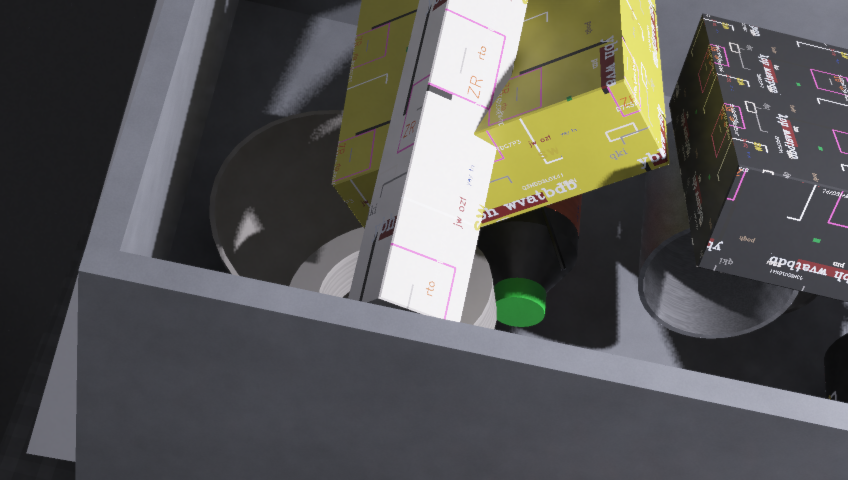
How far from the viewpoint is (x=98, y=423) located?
693mm

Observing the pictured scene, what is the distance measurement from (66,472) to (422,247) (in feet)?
0.80

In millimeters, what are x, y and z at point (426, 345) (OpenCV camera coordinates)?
(1, 44, 606)

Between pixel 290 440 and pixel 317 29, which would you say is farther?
pixel 317 29

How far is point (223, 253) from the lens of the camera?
2.683ft

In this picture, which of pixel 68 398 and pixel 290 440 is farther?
pixel 68 398

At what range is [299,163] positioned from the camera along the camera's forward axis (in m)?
0.90

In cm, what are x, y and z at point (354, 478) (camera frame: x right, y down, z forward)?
(-3.4, 11.7, 70.8)

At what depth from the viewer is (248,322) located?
608 mm

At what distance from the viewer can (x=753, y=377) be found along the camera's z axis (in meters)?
0.90

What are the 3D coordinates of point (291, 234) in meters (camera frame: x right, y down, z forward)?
(-0.081, -0.003, 0.882)

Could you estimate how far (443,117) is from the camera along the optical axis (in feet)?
2.30

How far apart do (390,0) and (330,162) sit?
0.12 meters

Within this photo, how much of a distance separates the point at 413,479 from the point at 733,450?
155 millimetres

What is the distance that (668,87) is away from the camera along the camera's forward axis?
40.07 inches

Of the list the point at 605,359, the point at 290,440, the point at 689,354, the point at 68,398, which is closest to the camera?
the point at 605,359

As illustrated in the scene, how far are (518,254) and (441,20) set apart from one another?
154 millimetres

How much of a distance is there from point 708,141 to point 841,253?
3.57 inches

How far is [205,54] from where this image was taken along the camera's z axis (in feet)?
2.68

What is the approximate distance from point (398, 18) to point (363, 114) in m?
0.08

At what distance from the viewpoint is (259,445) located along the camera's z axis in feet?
2.27

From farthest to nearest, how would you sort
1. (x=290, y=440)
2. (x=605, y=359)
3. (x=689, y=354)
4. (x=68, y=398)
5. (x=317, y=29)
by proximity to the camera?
(x=317, y=29) → (x=689, y=354) → (x=68, y=398) → (x=290, y=440) → (x=605, y=359)

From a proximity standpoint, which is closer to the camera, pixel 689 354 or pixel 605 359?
pixel 605 359
